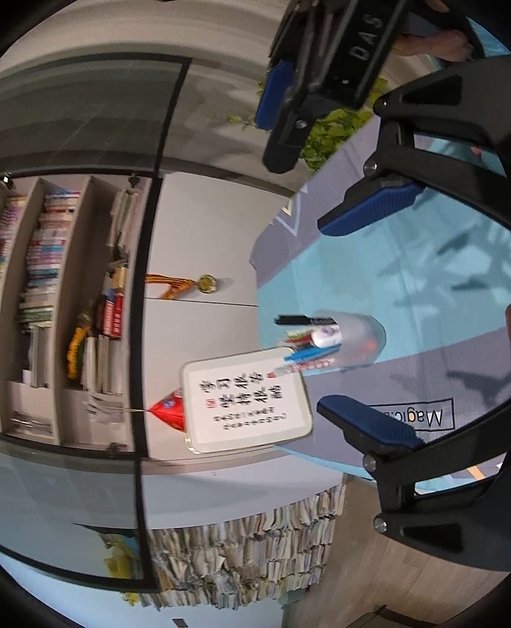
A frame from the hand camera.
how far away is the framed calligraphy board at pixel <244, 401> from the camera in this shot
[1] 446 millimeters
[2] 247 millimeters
[1] 446 millimeters
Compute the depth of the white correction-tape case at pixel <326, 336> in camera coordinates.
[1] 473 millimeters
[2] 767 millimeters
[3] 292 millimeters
[3] 292 millimeters
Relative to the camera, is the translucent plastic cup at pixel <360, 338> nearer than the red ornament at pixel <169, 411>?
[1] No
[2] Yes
[2] Yes
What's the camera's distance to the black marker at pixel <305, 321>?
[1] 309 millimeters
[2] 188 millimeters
[1] 309 millimeters
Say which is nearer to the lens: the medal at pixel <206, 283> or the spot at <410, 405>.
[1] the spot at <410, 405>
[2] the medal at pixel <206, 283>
[1] the spot at <410, 405>
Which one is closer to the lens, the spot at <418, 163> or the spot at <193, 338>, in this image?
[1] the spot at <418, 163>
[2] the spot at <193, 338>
[1] the spot at <418, 163>
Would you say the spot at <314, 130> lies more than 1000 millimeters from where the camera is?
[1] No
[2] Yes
[1] No
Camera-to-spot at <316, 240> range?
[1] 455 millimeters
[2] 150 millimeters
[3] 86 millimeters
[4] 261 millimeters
[1] 455 millimeters
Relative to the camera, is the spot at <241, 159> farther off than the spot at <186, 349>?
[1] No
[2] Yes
[2] Yes
